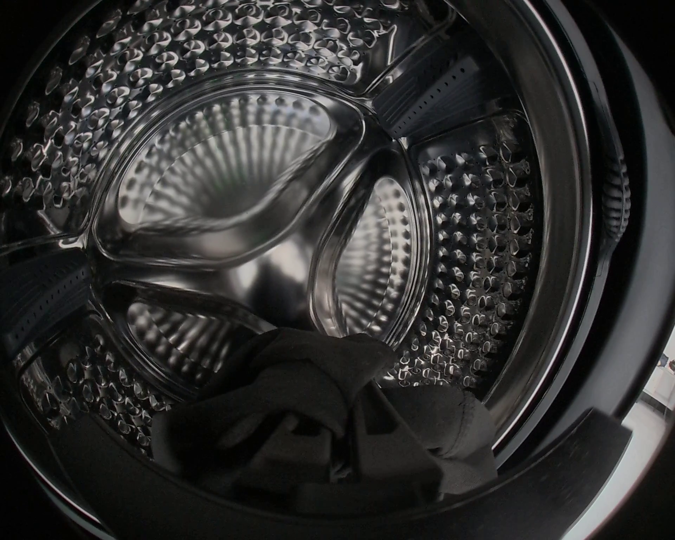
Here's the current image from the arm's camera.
[request] How far from the camera would you say the surface at column 386, row 164 is?
a) 144mm
b) 388mm
c) 236mm
[reply] c)
[request] depth from camera for the steel drum near column 232, row 175
a) 174mm
b) 84mm
[reply] a)
[request] Of the surface at column 211, row 275 and the surface at column 380, row 140, which one is farther from the camera?
a) the surface at column 211, row 275
b) the surface at column 380, row 140
[reply] b)
[request] Depth estimate for the surface at column 393, row 124, please.
a) 168mm
b) 100mm
c) 280mm
d) 469mm
[reply] a)
